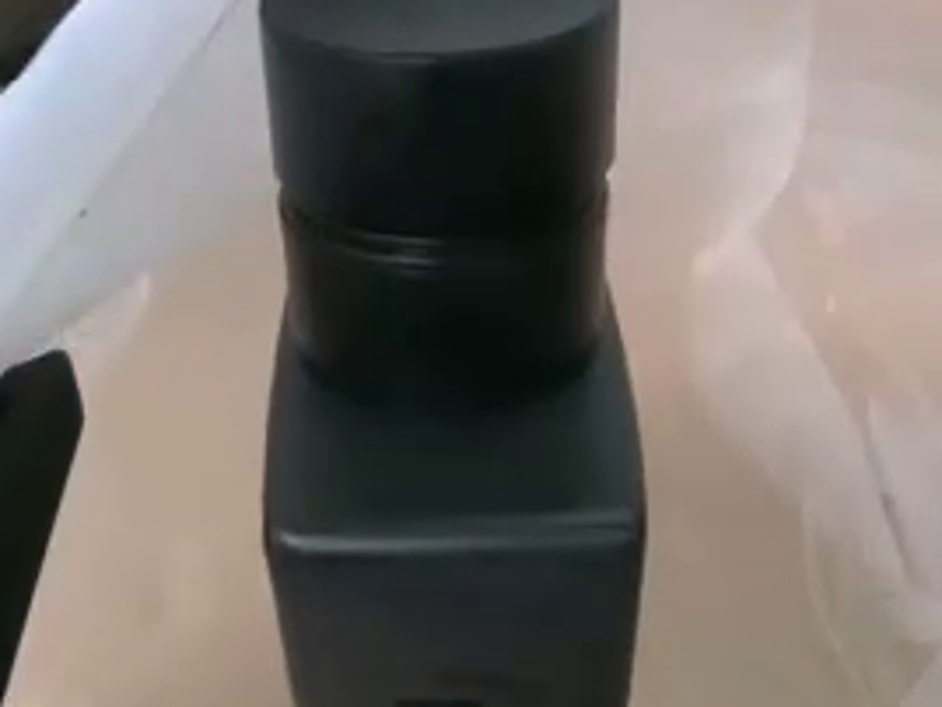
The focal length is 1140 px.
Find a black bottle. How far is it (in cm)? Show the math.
Location: (456, 484)
Opposite edges: (266, 458), (637, 453)
Span in the image = sqrt((637 - 266)^2 + (458 - 453)^2) = 371 px
True span ≈ 3.2 cm
Distance = focal length * true span / span in the image = 1140 * 3.2 / 371 = 9.8 cm
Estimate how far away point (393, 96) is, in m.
0.085
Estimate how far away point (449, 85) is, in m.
0.084
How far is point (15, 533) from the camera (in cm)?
9.9
